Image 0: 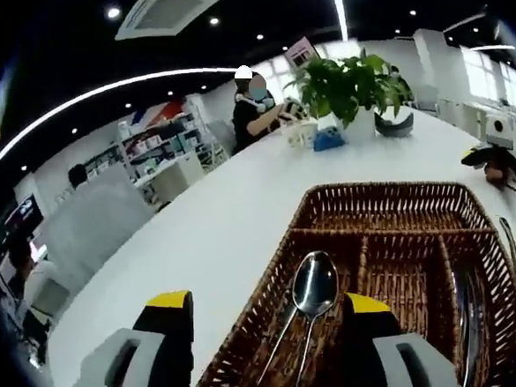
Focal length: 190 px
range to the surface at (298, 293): 0.155 m
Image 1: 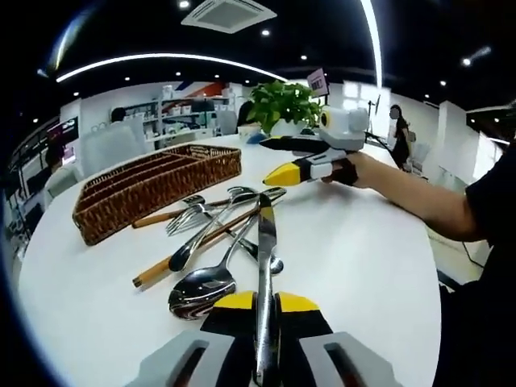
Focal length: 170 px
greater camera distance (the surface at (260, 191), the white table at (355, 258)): The surface at (260, 191)
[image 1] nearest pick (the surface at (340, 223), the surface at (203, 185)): The surface at (340, 223)
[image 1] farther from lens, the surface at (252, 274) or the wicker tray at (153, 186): The wicker tray at (153, 186)
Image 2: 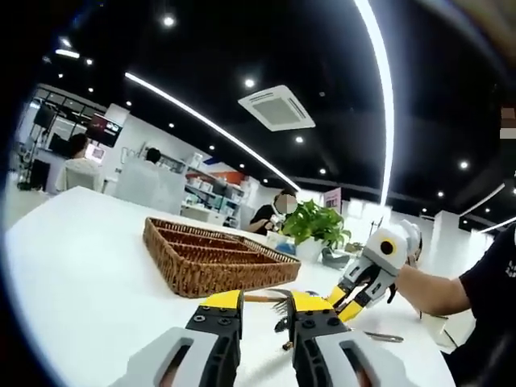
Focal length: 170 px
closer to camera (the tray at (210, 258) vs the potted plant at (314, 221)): The tray
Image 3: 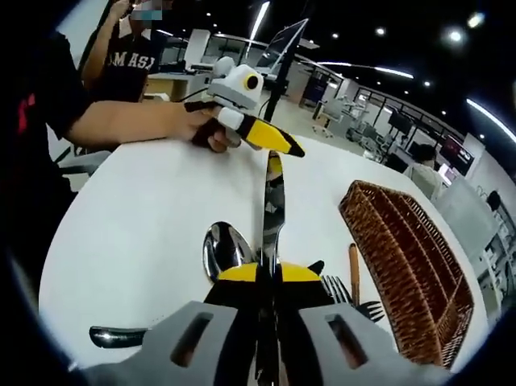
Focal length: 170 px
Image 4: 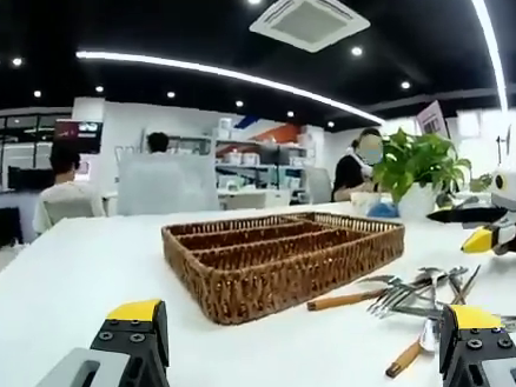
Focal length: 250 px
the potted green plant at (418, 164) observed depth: 0.648 m
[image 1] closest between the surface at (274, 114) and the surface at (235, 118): The surface at (274, 114)
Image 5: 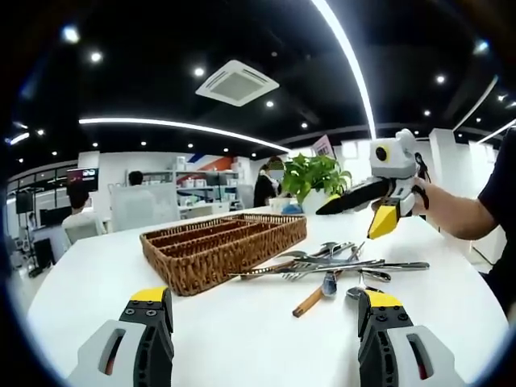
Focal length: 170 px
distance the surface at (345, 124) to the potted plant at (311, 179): 4.002 m
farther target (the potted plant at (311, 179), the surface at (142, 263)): The potted plant at (311, 179)
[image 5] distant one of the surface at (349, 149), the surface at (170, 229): The surface at (349, 149)
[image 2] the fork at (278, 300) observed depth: 0.265 m
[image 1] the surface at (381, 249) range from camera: 0.166 m
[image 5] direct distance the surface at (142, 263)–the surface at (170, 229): 0.131 m
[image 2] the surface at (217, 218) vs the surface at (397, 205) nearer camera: The surface at (217, 218)
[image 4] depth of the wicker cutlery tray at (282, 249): 0.333 m
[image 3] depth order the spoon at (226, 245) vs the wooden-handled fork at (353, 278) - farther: The wooden-handled fork
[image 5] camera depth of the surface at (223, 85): 1.853 m
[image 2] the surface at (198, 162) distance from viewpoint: 4.010 m
